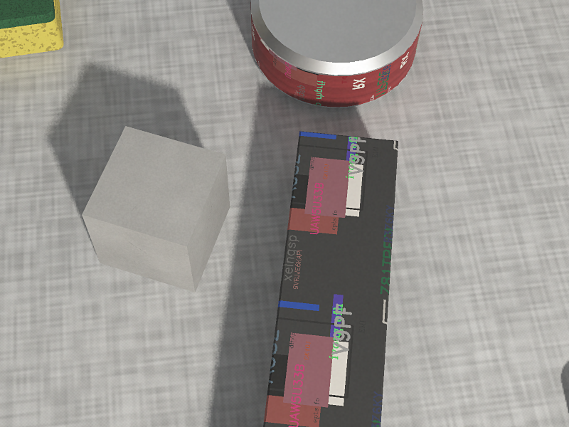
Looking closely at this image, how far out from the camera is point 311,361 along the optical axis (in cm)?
36.6

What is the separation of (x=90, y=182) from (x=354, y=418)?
0.17m

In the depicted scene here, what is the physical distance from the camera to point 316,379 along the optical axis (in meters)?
0.36

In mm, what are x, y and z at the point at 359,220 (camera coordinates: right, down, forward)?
(32, 3, 397)

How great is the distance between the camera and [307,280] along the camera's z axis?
38.3 centimetres

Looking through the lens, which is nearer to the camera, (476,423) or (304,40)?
(476,423)

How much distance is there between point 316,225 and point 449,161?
0.09 meters

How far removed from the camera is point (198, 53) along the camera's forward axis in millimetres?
482

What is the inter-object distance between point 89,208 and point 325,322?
0.11 metres

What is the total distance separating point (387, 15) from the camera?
450 millimetres

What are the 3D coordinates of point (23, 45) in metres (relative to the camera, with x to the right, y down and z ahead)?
(-0.132, -0.085, 0.471)

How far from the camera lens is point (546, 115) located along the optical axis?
466 mm

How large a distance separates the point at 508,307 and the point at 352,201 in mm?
87

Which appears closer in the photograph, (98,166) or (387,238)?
(387,238)

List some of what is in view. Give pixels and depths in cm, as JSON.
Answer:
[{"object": "cube", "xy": [158, 208], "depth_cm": 38.5}]

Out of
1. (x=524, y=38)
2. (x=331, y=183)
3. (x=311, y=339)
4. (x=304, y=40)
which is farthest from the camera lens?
(x=524, y=38)

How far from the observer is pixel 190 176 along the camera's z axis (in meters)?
0.39

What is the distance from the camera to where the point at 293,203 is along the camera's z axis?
0.40 m
